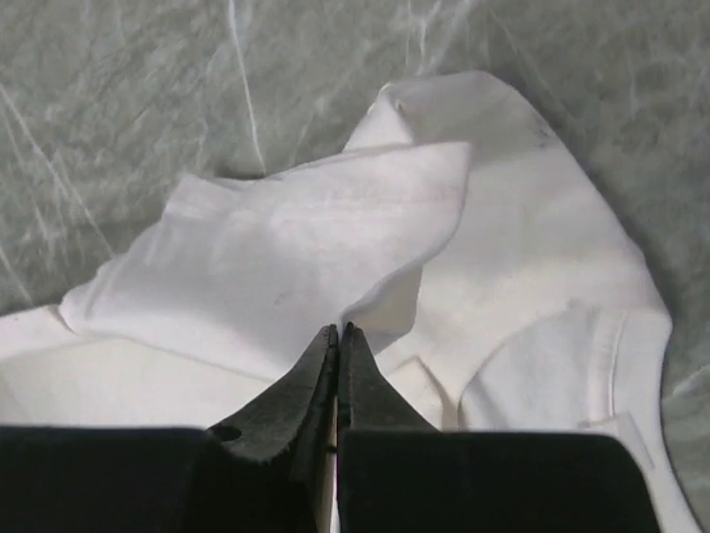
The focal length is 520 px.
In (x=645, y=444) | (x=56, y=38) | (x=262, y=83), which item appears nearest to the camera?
(x=645, y=444)

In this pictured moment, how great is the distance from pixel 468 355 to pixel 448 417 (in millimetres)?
38

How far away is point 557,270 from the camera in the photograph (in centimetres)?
22.4

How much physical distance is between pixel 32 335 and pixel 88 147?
0.160 meters

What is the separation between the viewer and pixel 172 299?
270 mm

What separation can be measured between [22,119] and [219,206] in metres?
0.179

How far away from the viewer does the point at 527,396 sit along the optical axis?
24.7 cm

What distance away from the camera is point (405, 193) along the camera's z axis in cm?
21.3

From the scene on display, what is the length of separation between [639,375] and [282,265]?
168 mm

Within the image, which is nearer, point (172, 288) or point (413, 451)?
point (413, 451)

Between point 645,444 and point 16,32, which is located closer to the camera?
point 645,444

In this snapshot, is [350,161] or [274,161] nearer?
[350,161]

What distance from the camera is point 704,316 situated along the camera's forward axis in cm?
20.7

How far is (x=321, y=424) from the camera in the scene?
8.0cm

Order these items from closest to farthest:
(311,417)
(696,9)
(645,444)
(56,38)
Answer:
(311,417) → (696,9) → (645,444) → (56,38)

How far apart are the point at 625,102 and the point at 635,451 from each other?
0.154 meters

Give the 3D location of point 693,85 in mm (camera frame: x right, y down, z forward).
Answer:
(127, -68, 191)

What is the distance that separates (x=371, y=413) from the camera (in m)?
0.084

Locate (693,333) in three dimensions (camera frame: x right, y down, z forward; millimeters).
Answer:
(141, 28, 210)

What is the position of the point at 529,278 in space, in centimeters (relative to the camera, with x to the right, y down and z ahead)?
(7.9, 0.5, 23.1)

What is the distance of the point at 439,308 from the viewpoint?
0.254 meters

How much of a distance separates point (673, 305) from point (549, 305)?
4.9cm

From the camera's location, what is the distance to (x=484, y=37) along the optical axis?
217mm
